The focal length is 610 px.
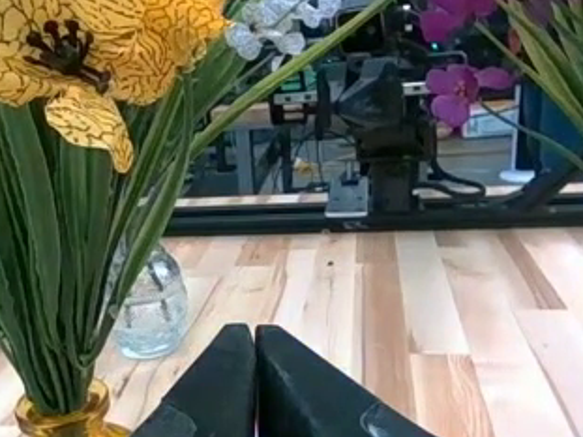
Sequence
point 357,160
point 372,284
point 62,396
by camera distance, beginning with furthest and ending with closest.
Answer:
point 357,160 → point 372,284 → point 62,396

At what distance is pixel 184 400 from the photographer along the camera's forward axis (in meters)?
0.073

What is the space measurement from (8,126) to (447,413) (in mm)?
346

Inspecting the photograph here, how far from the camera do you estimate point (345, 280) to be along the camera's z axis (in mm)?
616

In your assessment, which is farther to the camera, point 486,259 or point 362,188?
point 362,188

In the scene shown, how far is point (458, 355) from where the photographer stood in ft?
1.547

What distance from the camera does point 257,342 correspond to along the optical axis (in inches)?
3.81

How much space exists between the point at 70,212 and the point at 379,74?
47.0 centimetres

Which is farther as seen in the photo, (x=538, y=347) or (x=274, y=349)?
(x=538, y=347)

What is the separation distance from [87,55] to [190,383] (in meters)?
0.051

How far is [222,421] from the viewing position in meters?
0.068

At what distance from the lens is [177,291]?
0.498 meters

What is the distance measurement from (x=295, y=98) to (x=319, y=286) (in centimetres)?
19.0

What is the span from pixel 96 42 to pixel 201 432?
0.060 m

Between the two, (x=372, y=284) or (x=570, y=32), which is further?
(x=372, y=284)

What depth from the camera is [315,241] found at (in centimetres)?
73.3

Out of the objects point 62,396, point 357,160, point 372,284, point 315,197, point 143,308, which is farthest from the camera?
point 315,197

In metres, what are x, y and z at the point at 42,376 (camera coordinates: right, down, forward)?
(-0.079, 0.050, 0.181)

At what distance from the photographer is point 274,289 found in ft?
1.983

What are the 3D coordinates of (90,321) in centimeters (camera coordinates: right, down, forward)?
(-6.0, 3.1, 17.5)

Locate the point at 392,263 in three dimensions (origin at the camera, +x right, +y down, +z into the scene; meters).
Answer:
(0.102, 0.048, 0.654)

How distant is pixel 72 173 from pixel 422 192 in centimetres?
66.5

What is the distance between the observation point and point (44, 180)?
143 mm
